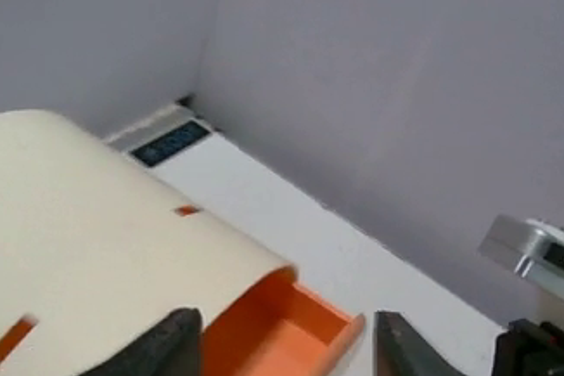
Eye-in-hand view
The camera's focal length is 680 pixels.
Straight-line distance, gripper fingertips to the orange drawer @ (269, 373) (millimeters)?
231 millimeters
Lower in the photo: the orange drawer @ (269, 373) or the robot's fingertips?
the orange drawer @ (269, 373)
